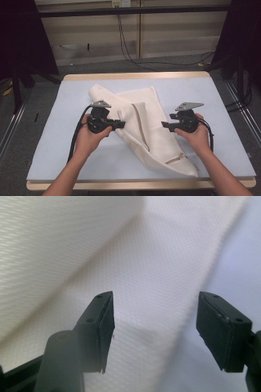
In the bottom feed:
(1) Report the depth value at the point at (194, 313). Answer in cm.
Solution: ~14.5 centimeters
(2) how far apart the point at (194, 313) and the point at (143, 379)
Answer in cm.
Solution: ~6.6 centimeters
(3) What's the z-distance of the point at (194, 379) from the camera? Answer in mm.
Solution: ~117 millimeters
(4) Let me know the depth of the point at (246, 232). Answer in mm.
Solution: ~185 millimeters
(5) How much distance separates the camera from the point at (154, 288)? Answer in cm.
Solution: ~16.3 centimeters
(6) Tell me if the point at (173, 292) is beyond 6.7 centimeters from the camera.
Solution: Yes
